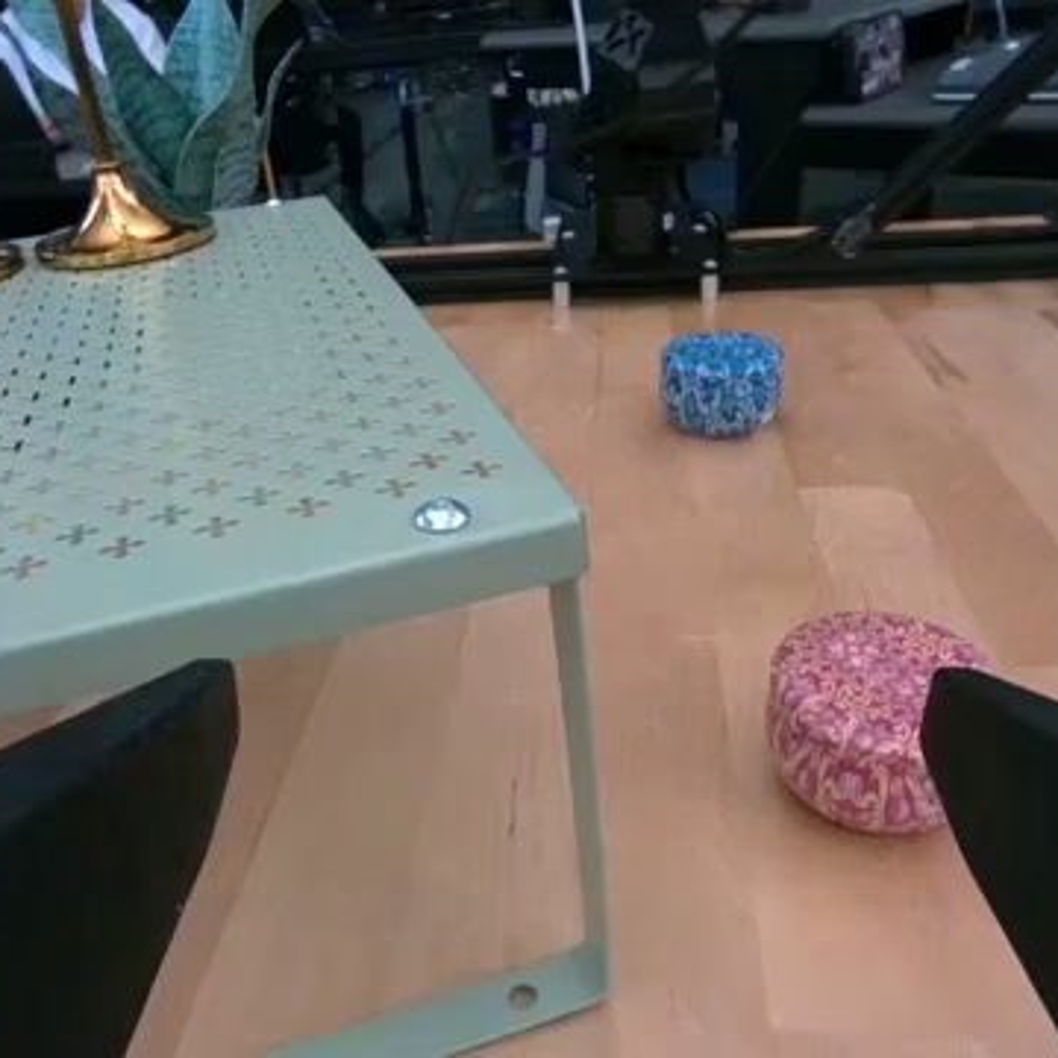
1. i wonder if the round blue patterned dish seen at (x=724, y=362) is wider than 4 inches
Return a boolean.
false
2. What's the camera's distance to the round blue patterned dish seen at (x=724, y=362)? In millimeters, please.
approx. 486 millimeters
